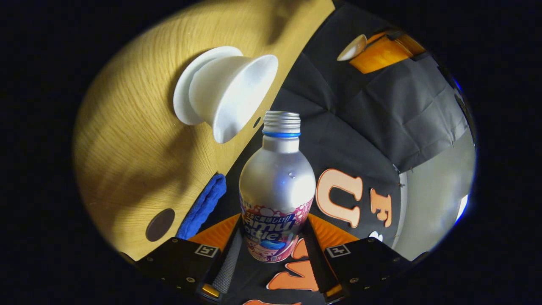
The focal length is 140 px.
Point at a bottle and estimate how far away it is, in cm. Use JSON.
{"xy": [277, 181], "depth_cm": 8.7}
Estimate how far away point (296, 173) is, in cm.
9.1
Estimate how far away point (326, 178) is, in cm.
58.5
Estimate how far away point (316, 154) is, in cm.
63.4
